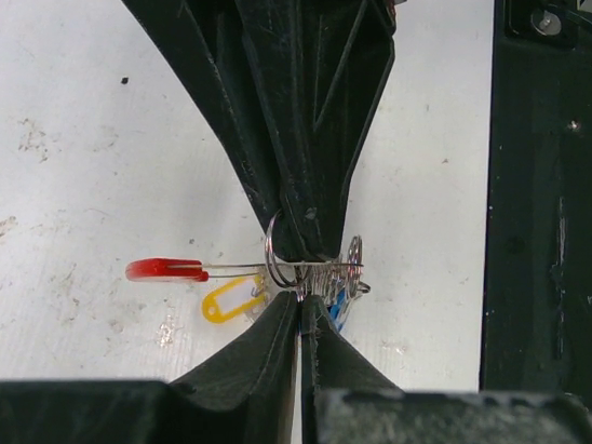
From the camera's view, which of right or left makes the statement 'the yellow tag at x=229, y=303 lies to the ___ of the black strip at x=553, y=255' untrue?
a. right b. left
a
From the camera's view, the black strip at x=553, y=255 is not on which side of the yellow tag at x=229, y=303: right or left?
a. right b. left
b
